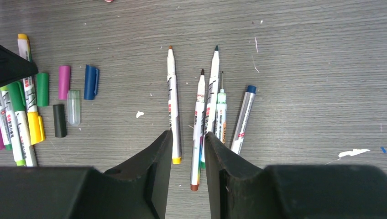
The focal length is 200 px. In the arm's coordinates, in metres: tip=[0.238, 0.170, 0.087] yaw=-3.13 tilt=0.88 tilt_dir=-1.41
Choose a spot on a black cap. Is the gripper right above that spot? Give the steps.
Black cap: at (59, 120)
Where the gripper would land: (198, 128)
Gap right in the image ≈ -0.174 m
Gap up in the image ≈ 0.007 m
Image right, in the arm's axes = (cos(yaw), sin(yaw)) = (cos(-3.13), sin(-3.13)) = (-1.000, -0.012)
Image up, in the arm's axes = (-sin(yaw), cos(yaw)) = (0.012, -1.000)
Move = gap right * image right + gap up * image up = -0.174 * (-1.000, -0.012) + 0.007 * (0.012, -1.000) = (0.174, -0.005) m
Goal = tip + move = (0.238, 0.170) + (0.174, -0.005) = (0.412, 0.165) m
Distance to move = sqrt(0.174^2 + (-0.005)^2) = 0.174 m
Lined up (within 0.02 m)? 0.174 >= 0.02, so no
